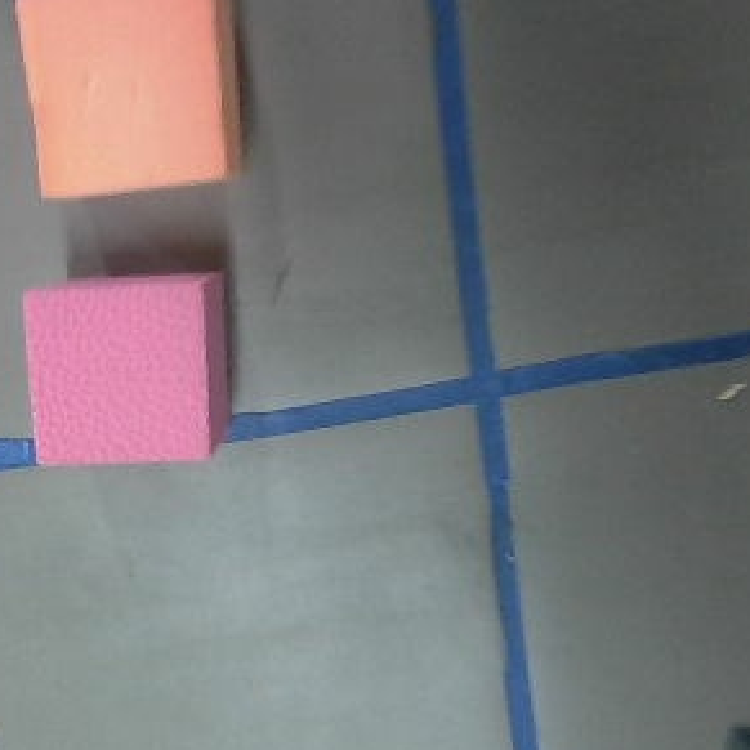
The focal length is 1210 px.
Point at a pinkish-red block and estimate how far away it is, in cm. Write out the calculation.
Location: (130, 369)
Endpoints: (122, 280), (132, 462)
Size in the image = √((132 - 122)² + (462 - 280)²) = 182 px
Real size ≈ 6.0 cm
Depth = focal length · real size / size in the image = 1210 · 6.0 / 182 = 39.9 cm
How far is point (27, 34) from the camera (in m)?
0.368
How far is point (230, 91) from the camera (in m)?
0.391
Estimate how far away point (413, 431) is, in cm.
45.2
